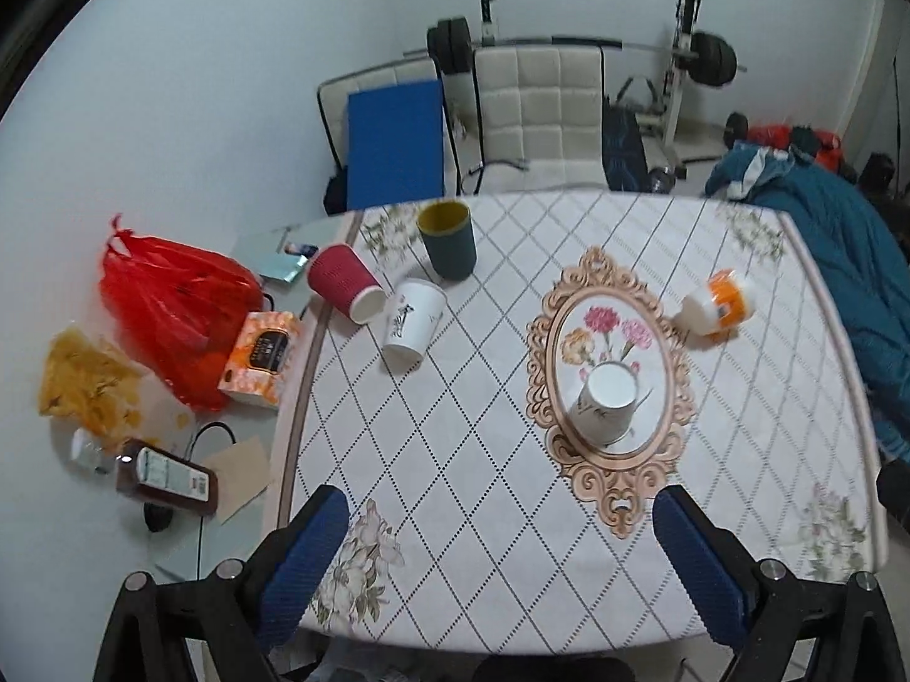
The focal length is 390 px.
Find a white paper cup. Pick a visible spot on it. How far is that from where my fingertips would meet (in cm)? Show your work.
Where the fingertips would meet: at (498, 475), depth ≈ 13.1 cm
White paper cup: at (417, 302), depth ≈ 46.3 cm
Forward = object depth − fingertip depth = 46.3 − 13.1 = 33.2 cm
Right of the fingertips ≈ -10.0 cm
Down from the fingertips ≈ -12.5 cm
Total distance = √(forward² + right² + down²) = √(33.2² + (-10.0)² + (-12.5)²) = 36.9 cm
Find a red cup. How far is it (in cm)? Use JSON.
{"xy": [337, 274], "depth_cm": 49.3}
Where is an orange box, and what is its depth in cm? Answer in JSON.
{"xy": [257, 367], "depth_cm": 45.5}
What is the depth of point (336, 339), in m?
0.525
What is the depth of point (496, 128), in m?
1.060
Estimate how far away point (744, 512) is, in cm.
36.9
